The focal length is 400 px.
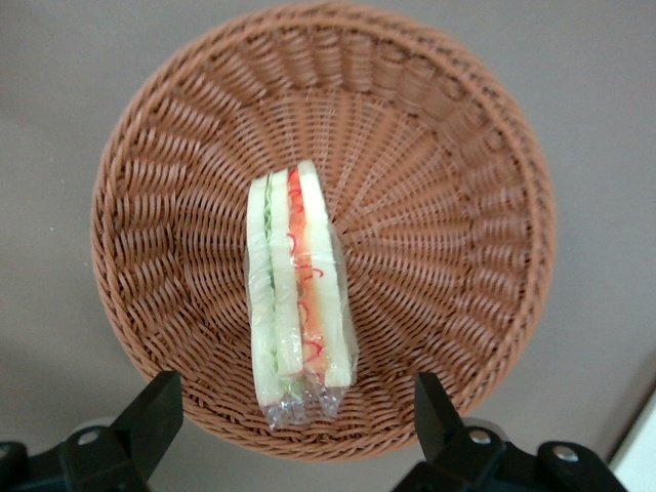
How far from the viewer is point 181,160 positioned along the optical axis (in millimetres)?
278

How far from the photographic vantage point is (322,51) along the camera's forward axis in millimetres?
248

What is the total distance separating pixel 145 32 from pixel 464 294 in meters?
0.30

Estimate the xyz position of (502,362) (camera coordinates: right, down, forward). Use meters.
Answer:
(0.111, 0.072, 0.257)

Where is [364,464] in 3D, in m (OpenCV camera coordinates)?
(0.028, 0.181, 0.335)

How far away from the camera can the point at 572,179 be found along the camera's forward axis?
295mm

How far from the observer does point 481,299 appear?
0.913 ft

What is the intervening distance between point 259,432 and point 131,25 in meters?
0.30

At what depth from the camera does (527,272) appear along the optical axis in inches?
9.83

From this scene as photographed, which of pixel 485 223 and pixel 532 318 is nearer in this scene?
pixel 532 318

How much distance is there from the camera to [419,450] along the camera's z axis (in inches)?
13.08

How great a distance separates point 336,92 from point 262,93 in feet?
0.17

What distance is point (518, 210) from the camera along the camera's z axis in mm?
252

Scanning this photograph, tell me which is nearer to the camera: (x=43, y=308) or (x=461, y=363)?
(x=461, y=363)

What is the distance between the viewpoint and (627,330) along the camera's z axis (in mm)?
313

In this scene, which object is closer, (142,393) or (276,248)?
(142,393)

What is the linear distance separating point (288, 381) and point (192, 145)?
0.18m

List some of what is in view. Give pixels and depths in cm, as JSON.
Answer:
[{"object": "basket", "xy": [450, 205], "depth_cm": 28.3}]
